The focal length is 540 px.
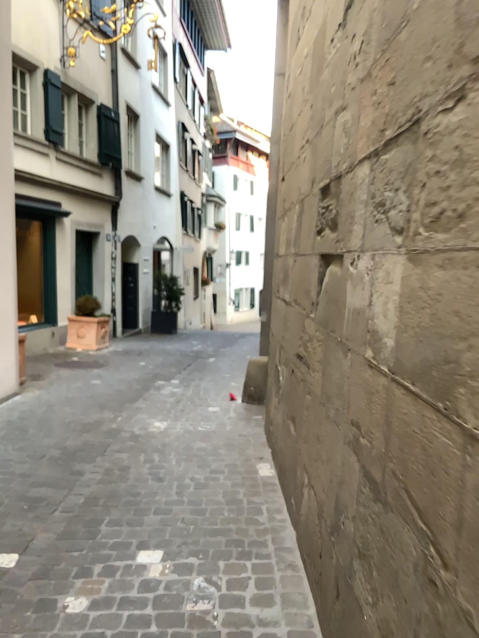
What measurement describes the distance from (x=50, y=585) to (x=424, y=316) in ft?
6.28

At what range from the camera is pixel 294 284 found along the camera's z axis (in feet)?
10.5

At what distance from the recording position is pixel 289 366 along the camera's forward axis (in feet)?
10.3

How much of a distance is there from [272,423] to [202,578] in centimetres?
154

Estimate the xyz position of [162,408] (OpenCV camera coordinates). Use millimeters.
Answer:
(-702, 890, 4930)

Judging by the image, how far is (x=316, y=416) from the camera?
2.17m

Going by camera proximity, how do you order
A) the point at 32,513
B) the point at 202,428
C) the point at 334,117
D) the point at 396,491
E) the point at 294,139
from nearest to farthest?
the point at 396,491 < the point at 334,117 < the point at 32,513 < the point at 294,139 < the point at 202,428

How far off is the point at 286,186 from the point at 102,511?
2.34 m

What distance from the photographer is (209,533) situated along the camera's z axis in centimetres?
257

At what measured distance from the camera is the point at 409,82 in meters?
1.32

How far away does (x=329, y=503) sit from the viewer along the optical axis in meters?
1.88

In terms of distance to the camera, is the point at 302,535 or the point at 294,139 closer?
the point at 302,535

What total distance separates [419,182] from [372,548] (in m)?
0.91

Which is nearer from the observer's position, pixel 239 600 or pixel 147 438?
pixel 239 600

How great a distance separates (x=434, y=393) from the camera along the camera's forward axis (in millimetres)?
1001

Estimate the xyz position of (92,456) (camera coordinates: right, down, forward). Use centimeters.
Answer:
(-99, 98, 363)

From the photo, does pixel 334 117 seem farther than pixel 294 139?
No

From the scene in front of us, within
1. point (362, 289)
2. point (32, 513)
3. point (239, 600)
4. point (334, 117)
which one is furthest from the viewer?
point (32, 513)

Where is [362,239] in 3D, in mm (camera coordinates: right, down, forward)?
(384, -227, 1670)

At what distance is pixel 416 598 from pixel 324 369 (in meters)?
1.10

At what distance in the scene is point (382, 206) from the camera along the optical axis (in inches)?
60.5

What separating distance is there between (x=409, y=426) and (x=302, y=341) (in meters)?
1.58

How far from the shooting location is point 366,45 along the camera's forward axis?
5.85 ft
